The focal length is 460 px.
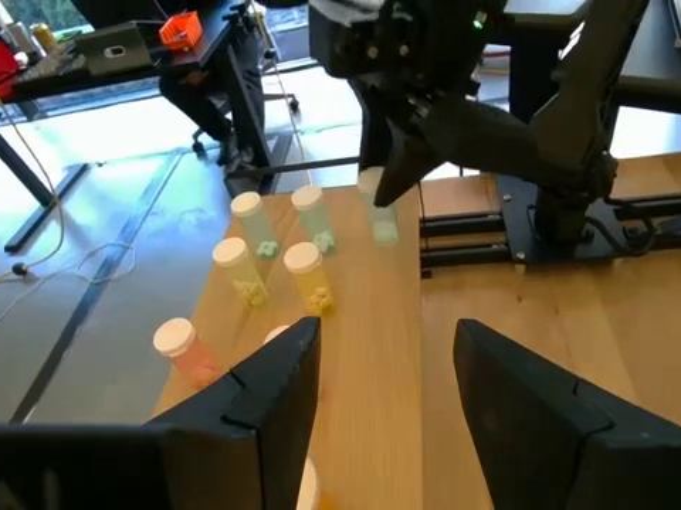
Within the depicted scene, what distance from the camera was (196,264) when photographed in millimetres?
2017

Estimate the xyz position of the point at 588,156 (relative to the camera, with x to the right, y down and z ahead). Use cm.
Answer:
(23.6, -9.4, 43.4)

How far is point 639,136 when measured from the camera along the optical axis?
28.67 inches

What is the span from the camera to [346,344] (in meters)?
0.359

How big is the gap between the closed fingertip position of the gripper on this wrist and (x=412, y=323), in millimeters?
256

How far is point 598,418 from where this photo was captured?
5.9 centimetres

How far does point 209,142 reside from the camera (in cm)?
284.5

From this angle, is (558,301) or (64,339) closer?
(558,301)

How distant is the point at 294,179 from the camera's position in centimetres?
228.9

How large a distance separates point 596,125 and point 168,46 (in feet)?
5.434

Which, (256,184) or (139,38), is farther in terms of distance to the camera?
(256,184)

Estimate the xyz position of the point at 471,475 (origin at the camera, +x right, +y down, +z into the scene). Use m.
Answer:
(0.116, 0.196, 0.402)

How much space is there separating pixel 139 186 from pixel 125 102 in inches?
52.65

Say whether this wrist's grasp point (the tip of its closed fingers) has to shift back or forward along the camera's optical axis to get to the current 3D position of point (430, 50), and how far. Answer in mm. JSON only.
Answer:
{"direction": "forward", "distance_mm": 180}

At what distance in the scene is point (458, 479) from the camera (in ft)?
1.316

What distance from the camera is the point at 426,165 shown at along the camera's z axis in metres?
0.337

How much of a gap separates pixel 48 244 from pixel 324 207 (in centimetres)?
248.0

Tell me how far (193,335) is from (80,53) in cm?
194.5

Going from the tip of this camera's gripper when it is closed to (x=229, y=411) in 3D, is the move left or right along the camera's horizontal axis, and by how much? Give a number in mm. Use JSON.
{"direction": "left", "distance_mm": 27}

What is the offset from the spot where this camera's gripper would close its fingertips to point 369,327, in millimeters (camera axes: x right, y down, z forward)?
(11, 38, 257)

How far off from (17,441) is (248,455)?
0.082ft

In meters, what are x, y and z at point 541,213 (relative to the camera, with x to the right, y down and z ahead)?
(0.231, -0.048, 0.525)

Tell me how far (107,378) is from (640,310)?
1676mm

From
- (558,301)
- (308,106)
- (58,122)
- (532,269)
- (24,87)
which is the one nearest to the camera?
(558,301)

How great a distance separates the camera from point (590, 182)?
0.462 meters

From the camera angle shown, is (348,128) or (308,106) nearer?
(348,128)

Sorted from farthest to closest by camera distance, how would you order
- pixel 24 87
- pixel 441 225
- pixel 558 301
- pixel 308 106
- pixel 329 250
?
pixel 308 106
pixel 24 87
pixel 441 225
pixel 558 301
pixel 329 250
